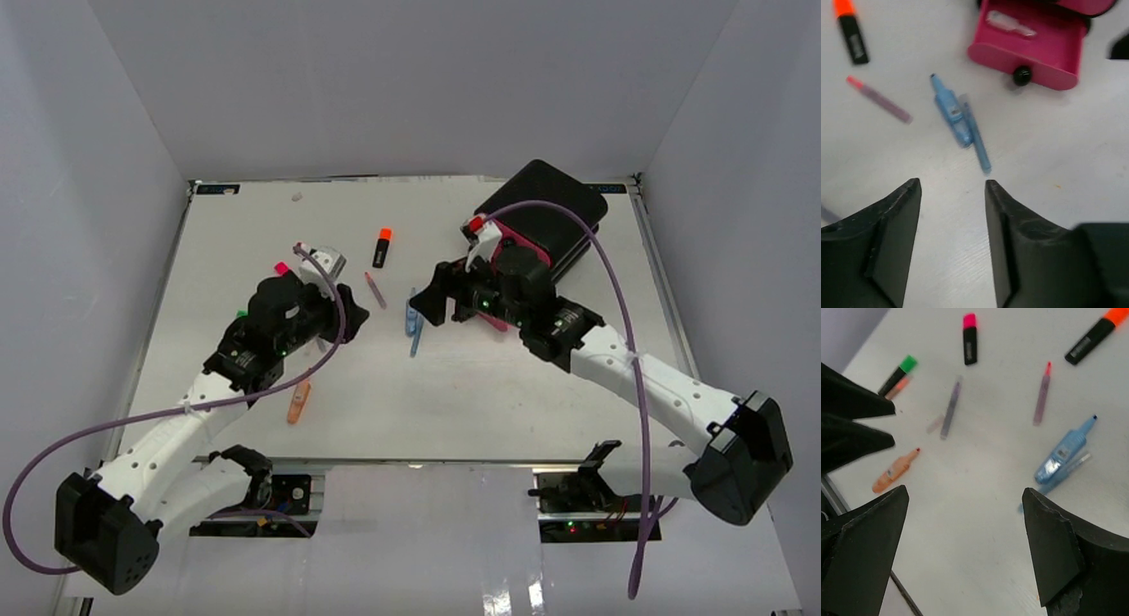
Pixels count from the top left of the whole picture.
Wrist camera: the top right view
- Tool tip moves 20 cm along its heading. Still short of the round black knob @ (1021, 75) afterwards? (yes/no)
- yes
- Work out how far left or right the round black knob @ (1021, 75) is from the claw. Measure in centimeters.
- Best guess: 9.2 cm right.
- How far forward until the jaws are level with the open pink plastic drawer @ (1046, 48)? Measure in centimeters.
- 33.0 cm ahead.
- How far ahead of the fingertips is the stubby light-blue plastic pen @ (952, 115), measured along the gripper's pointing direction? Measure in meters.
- About 0.183 m.
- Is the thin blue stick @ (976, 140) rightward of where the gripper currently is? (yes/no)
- yes
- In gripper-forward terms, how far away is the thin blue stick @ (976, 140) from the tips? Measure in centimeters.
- The thin blue stick @ (976, 140) is 16.0 cm ahead.
